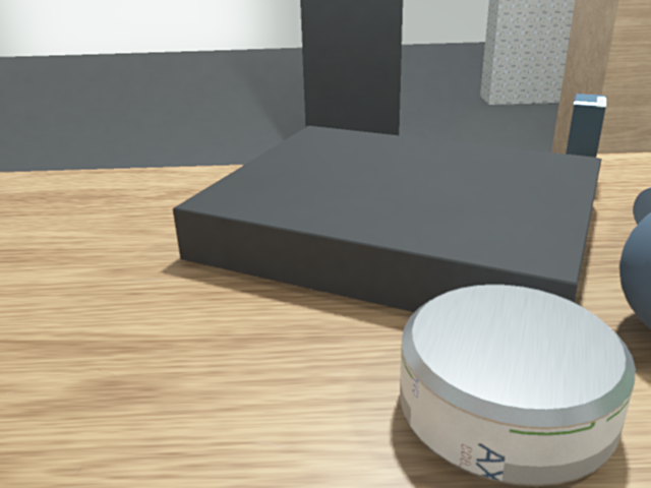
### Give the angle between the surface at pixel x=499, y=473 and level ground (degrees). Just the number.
90

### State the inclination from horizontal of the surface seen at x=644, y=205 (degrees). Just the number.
90

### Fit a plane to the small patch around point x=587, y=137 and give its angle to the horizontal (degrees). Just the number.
90

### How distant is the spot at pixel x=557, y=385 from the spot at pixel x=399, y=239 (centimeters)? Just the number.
12

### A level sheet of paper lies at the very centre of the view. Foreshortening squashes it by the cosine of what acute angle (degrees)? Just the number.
63

